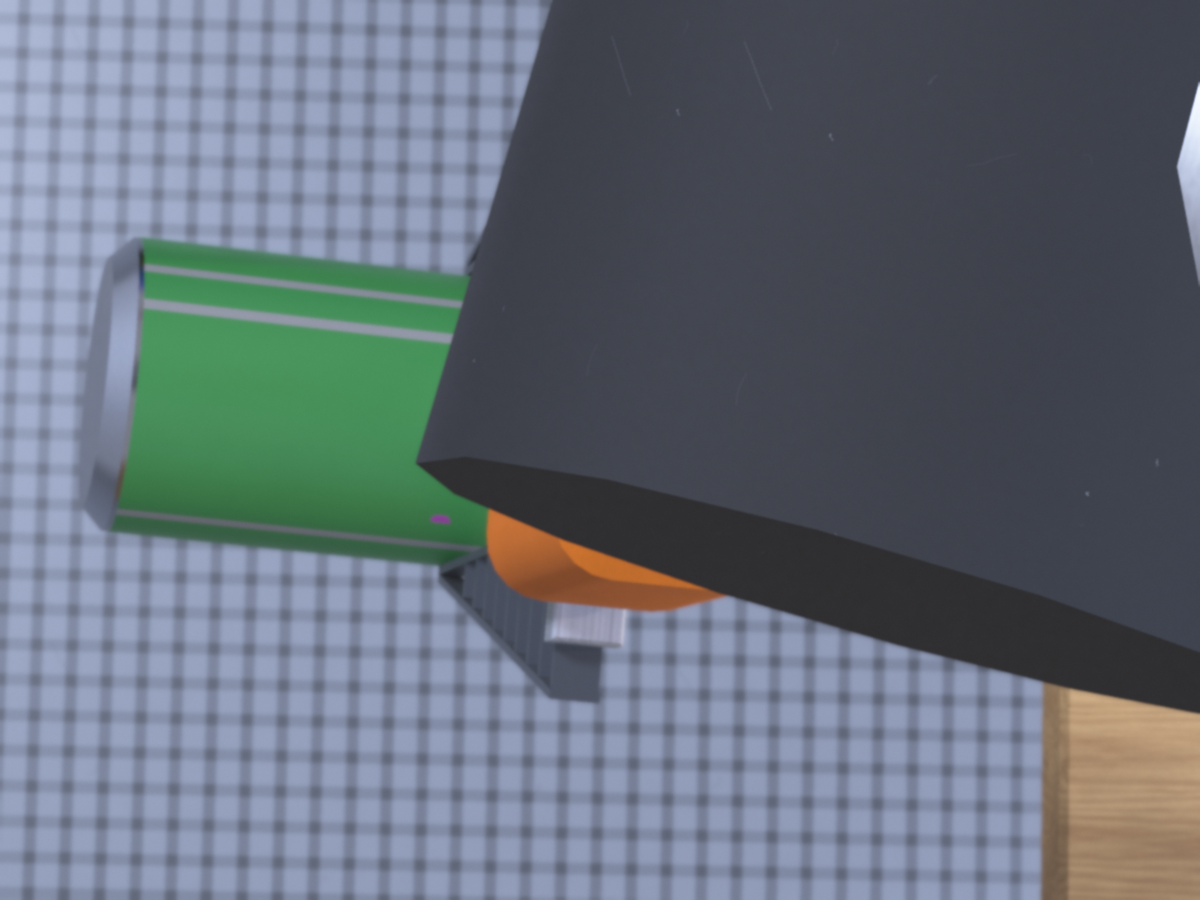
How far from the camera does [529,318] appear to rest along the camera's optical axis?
389 mm

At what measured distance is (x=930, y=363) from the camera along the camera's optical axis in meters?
0.367

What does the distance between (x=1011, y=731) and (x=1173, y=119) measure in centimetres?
131.4

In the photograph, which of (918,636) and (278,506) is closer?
(918,636)

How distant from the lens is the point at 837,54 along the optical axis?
37.4cm

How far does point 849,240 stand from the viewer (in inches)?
14.55

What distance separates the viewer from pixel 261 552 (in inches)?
65.39

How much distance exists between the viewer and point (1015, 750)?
65.74 inches

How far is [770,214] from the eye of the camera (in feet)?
1.224

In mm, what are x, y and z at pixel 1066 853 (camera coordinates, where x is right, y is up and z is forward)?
(110, -95, 921)

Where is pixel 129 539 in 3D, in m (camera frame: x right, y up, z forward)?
(-0.199, -0.038, 1.658)

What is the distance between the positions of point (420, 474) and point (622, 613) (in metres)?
0.105

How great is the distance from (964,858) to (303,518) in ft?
3.309

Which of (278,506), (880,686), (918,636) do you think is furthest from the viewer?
(880,686)

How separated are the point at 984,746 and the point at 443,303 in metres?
1.004

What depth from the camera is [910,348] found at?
1.204 feet

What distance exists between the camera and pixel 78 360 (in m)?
1.665

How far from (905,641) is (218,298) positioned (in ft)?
0.844

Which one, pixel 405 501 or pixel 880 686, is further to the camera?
pixel 880 686

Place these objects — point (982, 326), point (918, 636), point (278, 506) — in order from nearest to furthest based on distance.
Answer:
point (982, 326), point (918, 636), point (278, 506)

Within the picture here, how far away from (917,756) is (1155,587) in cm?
130.3

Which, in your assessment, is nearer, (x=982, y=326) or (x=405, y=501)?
(x=982, y=326)

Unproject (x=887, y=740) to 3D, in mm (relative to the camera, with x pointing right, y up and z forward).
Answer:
(122, -124, 1667)
